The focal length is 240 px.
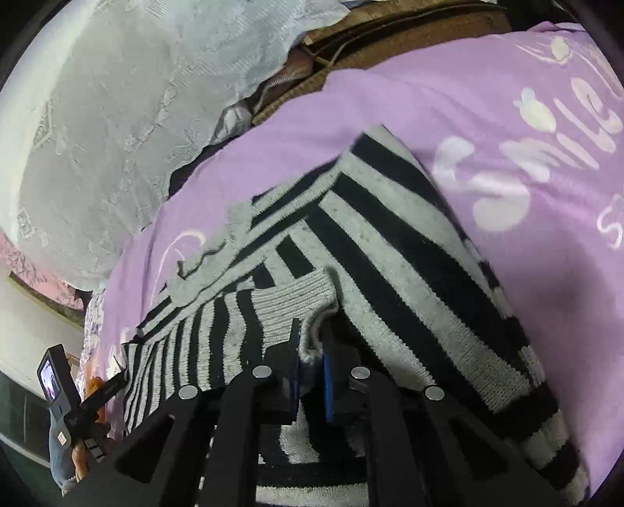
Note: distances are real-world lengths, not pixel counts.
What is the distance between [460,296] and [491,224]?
0.045 metres

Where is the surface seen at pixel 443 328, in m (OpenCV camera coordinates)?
(0.049, 0.024, 0.079)

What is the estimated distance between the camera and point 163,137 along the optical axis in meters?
0.436

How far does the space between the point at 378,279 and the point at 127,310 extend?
0.457 meters

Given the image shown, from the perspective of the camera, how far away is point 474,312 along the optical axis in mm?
71

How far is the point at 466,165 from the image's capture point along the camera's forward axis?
0.349 feet

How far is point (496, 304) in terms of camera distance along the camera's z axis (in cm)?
6.9

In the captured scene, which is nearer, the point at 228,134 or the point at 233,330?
the point at 233,330

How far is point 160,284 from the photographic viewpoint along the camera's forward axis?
0.325m

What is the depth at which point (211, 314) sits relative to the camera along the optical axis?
156 millimetres

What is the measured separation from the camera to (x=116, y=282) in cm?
47.5

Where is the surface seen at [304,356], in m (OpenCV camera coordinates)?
(-0.004, 0.038, 0.094)

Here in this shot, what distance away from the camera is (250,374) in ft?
0.245

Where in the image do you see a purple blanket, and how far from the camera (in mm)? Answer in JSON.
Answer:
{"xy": [410, 101], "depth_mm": 138}

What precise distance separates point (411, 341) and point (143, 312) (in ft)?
1.293

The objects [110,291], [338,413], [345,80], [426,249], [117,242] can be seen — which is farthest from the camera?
[117,242]

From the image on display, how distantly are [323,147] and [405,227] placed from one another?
13.1 centimetres

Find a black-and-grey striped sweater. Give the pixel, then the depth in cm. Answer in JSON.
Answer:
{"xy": [390, 249], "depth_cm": 10.7}

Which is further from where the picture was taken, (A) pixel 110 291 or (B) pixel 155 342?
(A) pixel 110 291
